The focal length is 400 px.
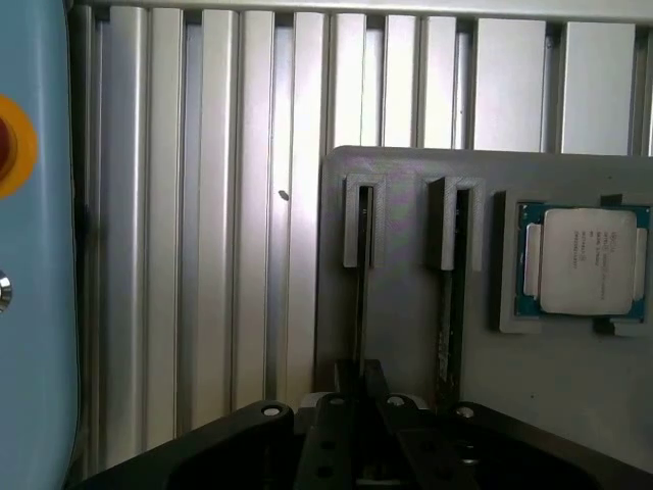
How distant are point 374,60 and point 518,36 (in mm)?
64

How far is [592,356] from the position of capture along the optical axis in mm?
173

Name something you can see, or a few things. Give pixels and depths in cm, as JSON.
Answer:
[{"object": "processor chip", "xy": [581, 259], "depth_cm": 15.8}, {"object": "ram", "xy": [360, 306], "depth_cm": 16.8}, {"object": "grey holder", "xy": [403, 326], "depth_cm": 17.3}]

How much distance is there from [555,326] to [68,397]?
0.643ft

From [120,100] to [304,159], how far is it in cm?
8.5

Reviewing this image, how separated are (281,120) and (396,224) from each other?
0.068 meters

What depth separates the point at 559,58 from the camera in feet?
0.583

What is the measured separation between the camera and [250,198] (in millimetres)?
177

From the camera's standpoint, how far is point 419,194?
0.559ft

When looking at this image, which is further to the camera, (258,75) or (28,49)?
(258,75)

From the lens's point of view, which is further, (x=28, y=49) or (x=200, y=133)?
(x=200, y=133)

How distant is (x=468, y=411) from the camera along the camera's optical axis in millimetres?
101

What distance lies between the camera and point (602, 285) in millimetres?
158

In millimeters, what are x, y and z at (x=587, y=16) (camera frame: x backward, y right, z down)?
(-174, 114, -102)

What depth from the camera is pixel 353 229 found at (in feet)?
0.513

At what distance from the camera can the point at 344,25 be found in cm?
17.4

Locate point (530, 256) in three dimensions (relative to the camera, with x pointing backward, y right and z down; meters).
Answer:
(-0.159, 0.081, 0.003)
